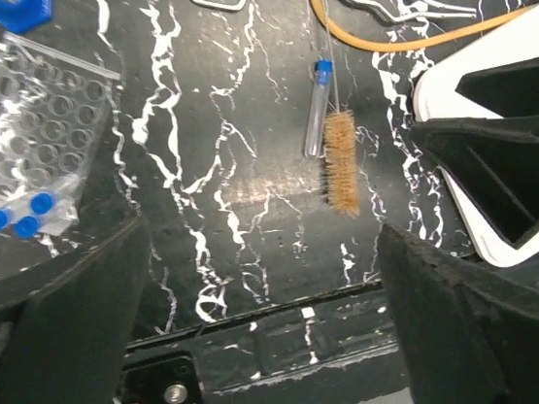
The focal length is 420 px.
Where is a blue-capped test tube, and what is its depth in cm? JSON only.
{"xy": [321, 88], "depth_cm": 36.2}
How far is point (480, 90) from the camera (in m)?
0.243
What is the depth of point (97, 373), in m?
0.104
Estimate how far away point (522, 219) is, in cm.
19.5
